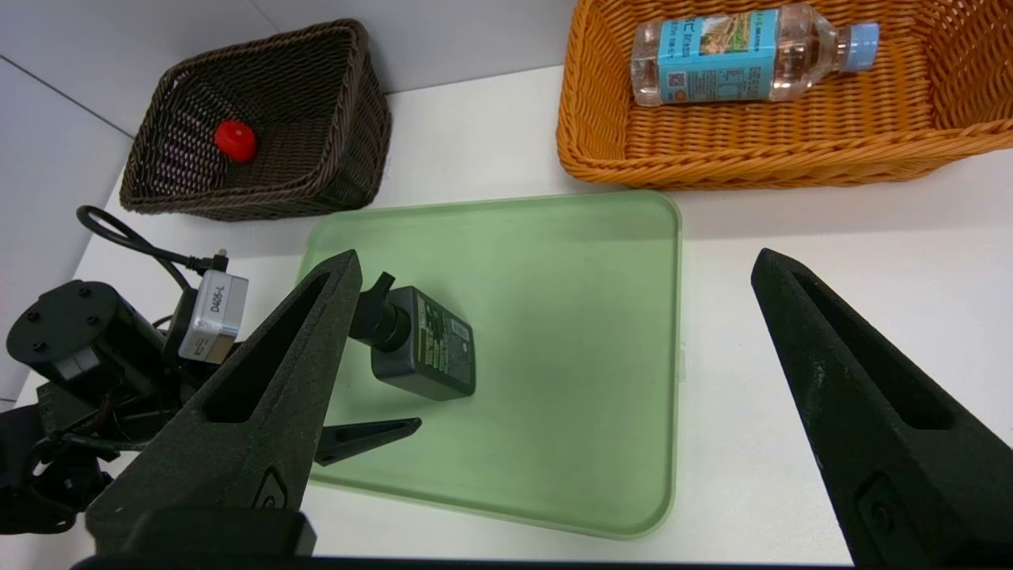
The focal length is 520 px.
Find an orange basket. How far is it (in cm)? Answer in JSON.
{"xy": [881, 104], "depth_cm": 38.8}
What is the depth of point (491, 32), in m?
0.51
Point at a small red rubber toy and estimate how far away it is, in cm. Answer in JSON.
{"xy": [233, 135], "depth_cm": 61.1}
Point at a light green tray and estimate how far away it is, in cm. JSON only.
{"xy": [547, 452], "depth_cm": 39.0}
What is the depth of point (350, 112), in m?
0.47
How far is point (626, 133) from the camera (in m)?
0.46
